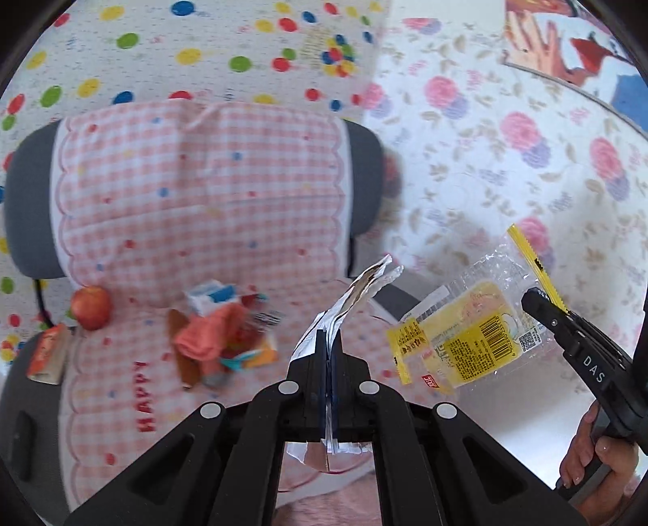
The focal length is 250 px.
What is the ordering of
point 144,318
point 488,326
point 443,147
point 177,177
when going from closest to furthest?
point 488,326, point 177,177, point 144,318, point 443,147

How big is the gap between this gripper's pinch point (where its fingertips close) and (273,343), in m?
0.213

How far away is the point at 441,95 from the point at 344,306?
0.728 meters

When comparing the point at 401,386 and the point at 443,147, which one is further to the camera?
the point at 443,147

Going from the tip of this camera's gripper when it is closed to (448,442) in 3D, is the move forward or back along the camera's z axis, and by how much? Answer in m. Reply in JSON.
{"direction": "back", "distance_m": 0.081}

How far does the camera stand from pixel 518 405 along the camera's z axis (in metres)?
0.501

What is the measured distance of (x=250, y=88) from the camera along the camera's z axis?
42.5 cm

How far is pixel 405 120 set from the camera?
62.4 centimetres

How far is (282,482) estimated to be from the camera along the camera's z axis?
200 mm

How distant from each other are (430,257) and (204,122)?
661 millimetres

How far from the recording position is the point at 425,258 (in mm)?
707

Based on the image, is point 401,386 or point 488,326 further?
point 401,386

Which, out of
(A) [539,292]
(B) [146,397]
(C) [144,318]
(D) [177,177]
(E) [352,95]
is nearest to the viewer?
(A) [539,292]

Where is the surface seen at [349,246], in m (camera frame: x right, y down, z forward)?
(0.055, -0.069, 0.581)

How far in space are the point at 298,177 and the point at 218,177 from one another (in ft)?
0.497

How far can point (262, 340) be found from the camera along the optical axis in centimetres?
31.8

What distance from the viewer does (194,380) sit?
249 mm

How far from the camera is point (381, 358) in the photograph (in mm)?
367

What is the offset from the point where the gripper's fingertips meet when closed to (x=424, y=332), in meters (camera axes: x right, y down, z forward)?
(0.100, 0.023, 0.105)

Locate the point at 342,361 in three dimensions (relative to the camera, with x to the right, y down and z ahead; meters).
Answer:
(0.006, 0.033, 0.094)

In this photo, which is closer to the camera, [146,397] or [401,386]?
[146,397]

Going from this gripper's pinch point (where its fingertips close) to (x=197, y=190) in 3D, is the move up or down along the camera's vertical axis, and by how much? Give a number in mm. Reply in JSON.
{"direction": "up", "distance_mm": 167}

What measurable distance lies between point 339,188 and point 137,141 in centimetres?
39.3

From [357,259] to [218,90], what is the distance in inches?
27.85

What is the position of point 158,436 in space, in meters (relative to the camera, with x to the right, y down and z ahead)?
(-0.180, 0.173, 0.181)

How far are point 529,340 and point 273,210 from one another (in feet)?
1.392

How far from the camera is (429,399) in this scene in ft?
1.016
